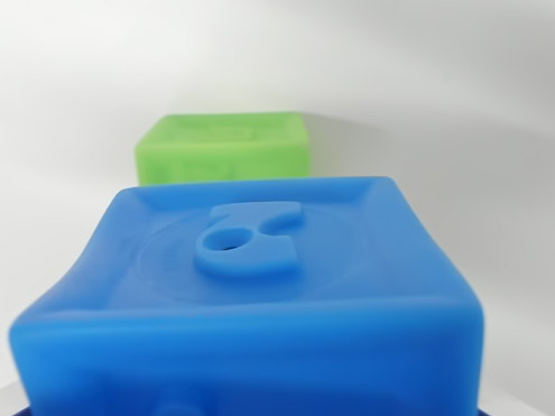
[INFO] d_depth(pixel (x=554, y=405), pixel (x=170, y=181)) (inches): 3
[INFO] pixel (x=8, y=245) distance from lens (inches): 9
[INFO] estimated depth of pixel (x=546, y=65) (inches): 9
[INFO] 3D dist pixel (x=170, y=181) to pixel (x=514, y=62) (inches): 5
